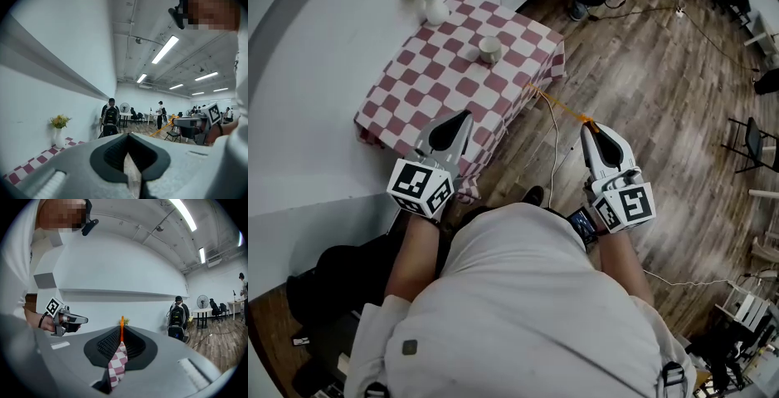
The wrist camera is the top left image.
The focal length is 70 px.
What's the depth to the point at (159, 66)? Tell me briefly.
The point at (159, 66) lies at roughly 289 cm from the camera.

What's the depth to the point at (161, 133)? Tell me briefly.
The point at (161, 133) lies at roughly 289 cm from the camera.

What's the depth to the point at (92, 136)? Tell me briefly.
The point at (92, 136) lies at roughly 142 cm from the camera.

What's the depth to the point at (161, 78)? Tell me briefly.
The point at (161, 78) lies at roughly 407 cm from the camera.

What's the depth to the point at (165, 65)? Tell me briefly.
The point at (165, 65) lies at roughly 273 cm from the camera.

